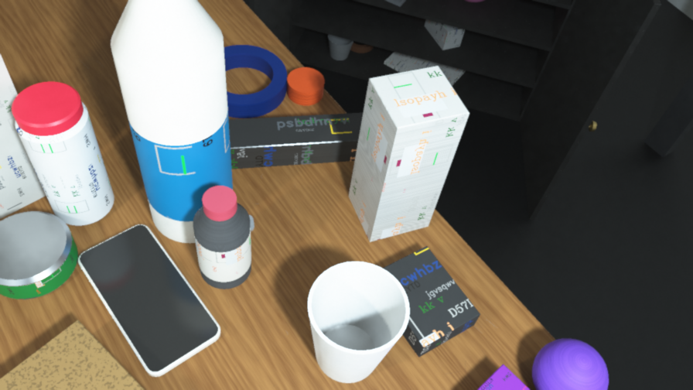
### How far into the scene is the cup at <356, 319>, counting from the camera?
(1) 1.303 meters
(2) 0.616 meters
2

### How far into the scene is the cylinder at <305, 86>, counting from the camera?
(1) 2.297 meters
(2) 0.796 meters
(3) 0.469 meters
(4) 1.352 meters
2

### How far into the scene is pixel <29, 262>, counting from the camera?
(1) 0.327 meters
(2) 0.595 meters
2

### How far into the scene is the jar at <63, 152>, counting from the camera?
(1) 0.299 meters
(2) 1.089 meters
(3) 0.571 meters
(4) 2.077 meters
3

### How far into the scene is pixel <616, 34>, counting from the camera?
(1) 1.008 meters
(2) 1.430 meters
2

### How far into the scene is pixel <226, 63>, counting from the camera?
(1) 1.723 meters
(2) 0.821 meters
2

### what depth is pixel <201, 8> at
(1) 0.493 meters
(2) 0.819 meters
1

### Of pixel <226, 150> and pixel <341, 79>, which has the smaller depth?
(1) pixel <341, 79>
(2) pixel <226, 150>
2

